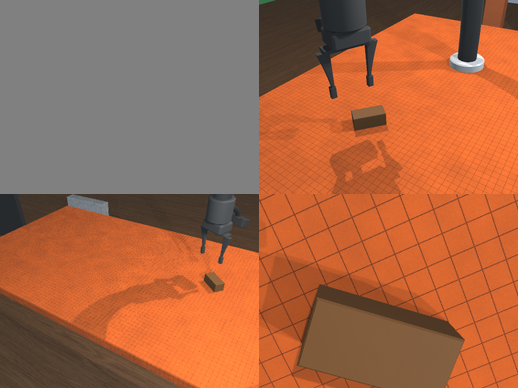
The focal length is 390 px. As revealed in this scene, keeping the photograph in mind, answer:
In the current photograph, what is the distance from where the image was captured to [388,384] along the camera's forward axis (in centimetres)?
16.7

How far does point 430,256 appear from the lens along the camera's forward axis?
0.611 feet

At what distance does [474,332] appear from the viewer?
0.646 feet

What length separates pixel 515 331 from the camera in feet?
0.654

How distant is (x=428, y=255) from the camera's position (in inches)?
7.33
